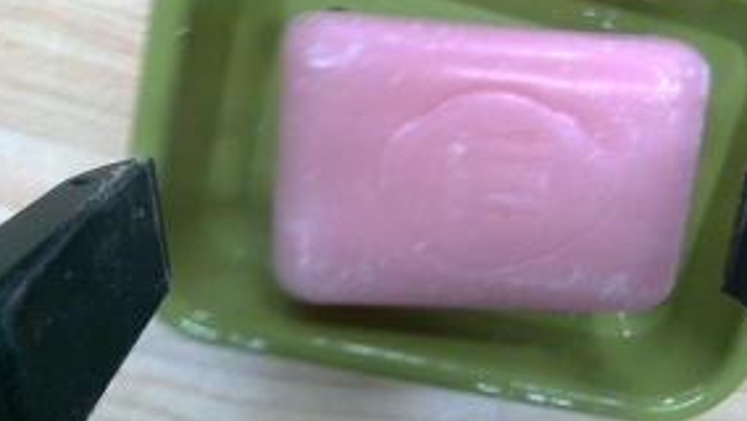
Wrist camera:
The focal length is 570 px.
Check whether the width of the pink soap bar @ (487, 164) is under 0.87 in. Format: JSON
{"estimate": false}
